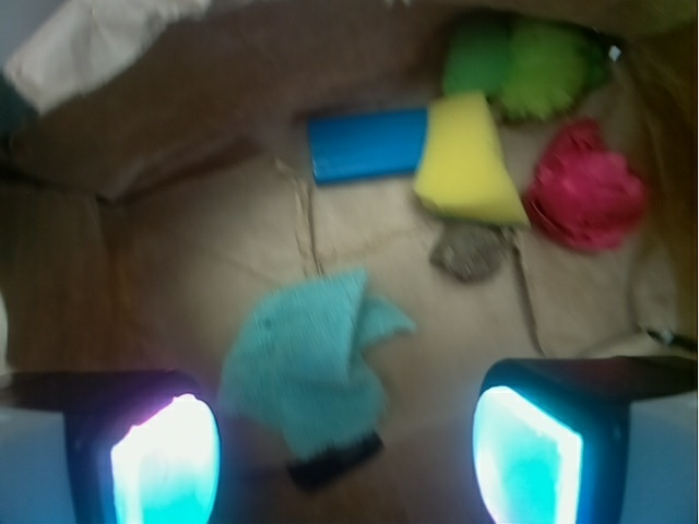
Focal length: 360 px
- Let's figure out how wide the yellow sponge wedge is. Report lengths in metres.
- about 0.039 meters
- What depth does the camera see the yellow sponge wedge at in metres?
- about 0.150 meters
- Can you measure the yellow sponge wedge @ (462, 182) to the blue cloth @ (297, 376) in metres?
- about 0.108 meters
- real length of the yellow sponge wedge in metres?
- about 0.058 meters
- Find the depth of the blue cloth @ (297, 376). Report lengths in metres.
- about 0.155 meters
